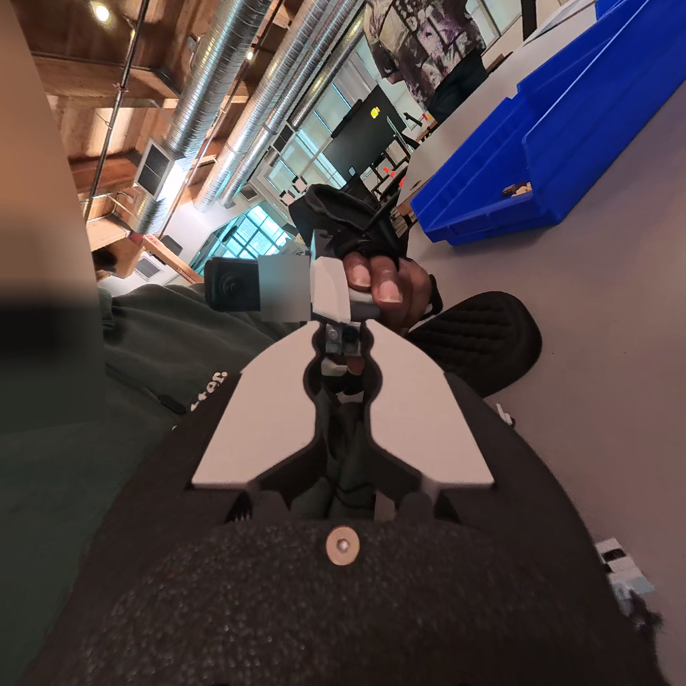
Which is the far one, pixel (79, 144) or pixel (353, 299)?
pixel (79, 144)
Estimate the camera's range to pixel (501, 76). Give it in cm.
105.2 cm
the depth at pixel (111, 93) (cm)?
273.7 cm
delta depth pixel (70, 129) vs pixel (186, 288) (cm)?
258.3 cm
